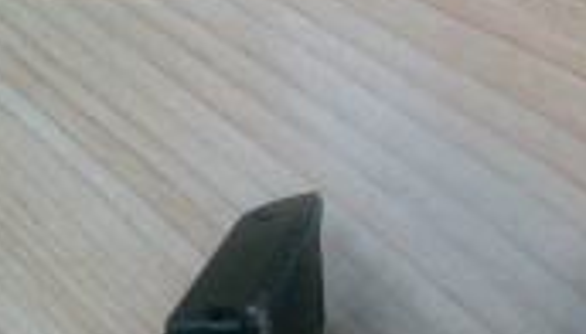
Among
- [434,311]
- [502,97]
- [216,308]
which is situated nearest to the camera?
[216,308]

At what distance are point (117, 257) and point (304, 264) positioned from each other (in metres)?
0.047

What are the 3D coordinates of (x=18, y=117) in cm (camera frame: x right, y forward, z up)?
(-4.8, 14.3, 0.8)

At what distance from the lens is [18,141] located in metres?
0.140

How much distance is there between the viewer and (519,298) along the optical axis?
0.108m

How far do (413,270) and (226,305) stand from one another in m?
0.051

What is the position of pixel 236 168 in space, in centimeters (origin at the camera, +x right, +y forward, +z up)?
(-0.9, 13.0, 0.0)

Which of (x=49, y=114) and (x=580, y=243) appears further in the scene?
(x=49, y=114)

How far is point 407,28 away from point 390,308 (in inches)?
2.29

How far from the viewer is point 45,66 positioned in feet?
0.491

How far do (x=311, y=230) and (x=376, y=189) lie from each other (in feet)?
0.118

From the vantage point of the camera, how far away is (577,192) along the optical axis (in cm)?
11.7

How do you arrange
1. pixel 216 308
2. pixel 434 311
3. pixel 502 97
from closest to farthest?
pixel 216 308
pixel 434 311
pixel 502 97

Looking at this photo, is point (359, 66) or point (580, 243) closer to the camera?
point (580, 243)

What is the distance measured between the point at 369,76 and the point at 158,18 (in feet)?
0.146

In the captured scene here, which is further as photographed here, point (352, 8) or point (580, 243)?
point (352, 8)

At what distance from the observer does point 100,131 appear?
139mm

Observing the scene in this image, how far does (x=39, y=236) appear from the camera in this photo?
128mm

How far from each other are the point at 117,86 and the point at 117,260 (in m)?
0.036

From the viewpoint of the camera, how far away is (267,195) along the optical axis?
0.412ft

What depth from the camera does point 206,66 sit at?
14.4 centimetres

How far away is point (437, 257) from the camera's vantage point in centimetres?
11.4

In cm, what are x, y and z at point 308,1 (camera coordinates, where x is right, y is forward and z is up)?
(0.4, 15.0, 3.2)
